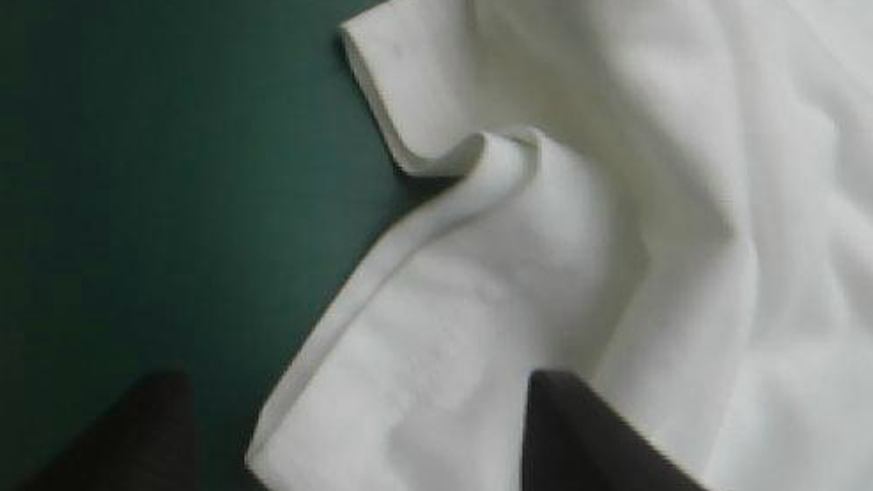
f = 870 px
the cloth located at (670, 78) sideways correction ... right 64 mm
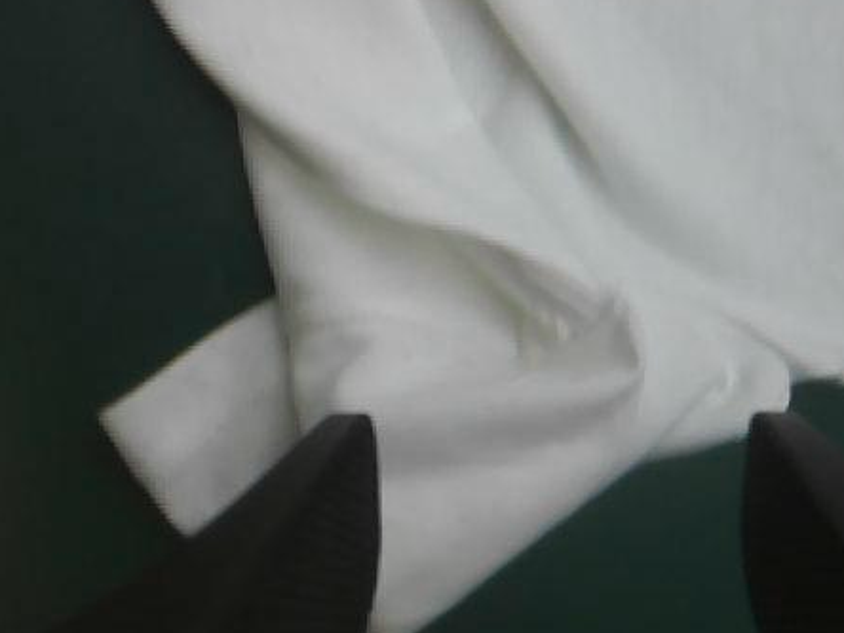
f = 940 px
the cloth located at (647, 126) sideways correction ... right 24 mm
